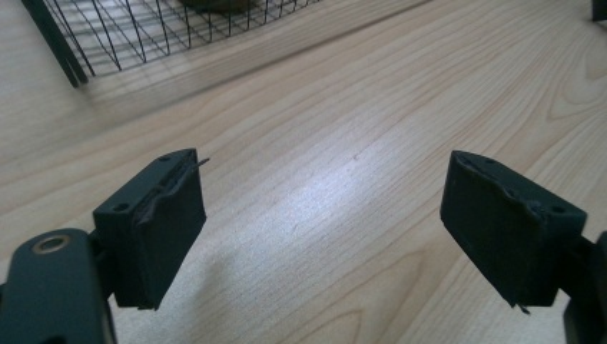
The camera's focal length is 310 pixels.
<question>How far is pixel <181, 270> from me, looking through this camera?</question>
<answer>Its depth is about 121 mm.</answer>
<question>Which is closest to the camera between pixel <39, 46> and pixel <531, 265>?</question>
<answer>Pixel <531, 265> is closest.</answer>
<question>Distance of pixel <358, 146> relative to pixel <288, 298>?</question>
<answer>Close to 85 mm.</answer>
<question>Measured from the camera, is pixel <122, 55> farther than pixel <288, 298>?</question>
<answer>yes</answer>
